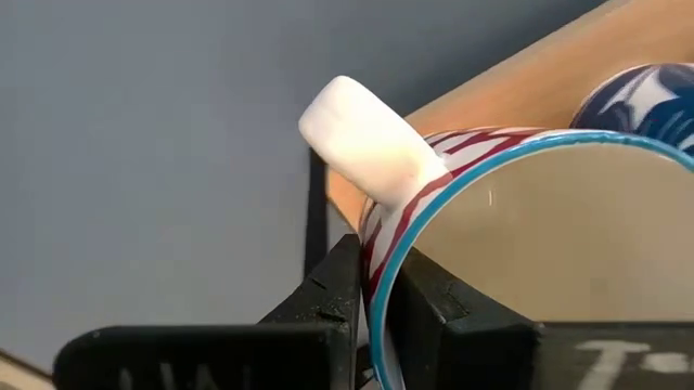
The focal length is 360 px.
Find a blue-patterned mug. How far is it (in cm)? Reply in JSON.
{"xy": [640, 104], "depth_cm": 14.0}
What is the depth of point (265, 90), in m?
0.199
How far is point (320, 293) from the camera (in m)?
0.069
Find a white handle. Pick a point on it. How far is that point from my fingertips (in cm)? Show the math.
Where the fingertips would meet: at (379, 255), depth ~ 10.9 cm
White handle: at (360, 135), depth ~ 8.5 cm
Ahead = object depth - fingertip depth = 8.5 - 10.9 = -2.4 cm
Right of the fingertips ~ -0.7 cm
Down from the fingertips ~ -3.3 cm
Distance = sqrt(ahead**2 + right**2 + down**2) = sqrt((-2.4)**2 + (-0.7)**2 + (-3.3)**2) = 4.1 cm
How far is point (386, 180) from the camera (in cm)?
8.6
